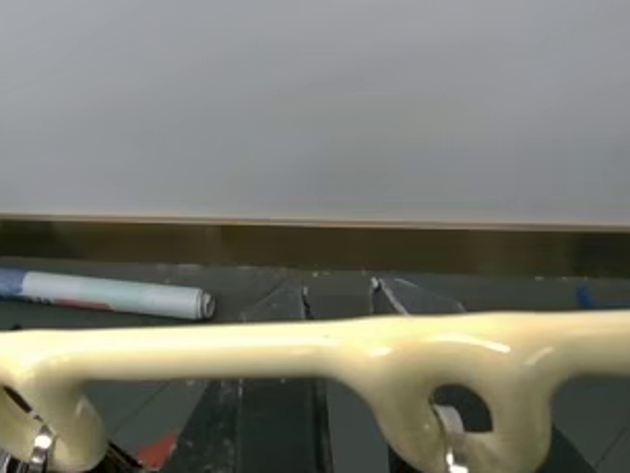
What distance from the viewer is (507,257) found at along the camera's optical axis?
1019 mm

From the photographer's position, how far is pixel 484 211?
98.3 cm

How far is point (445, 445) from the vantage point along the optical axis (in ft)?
0.219

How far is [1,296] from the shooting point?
3.733ft

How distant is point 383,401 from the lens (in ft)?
0.211

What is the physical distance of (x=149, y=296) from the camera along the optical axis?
107.7 cm

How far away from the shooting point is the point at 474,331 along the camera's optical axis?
0.205 feet

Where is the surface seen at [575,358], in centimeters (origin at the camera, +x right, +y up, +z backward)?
(2.0, -0.9, -6.2)

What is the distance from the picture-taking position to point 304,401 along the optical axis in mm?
72

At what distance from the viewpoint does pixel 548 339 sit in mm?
62
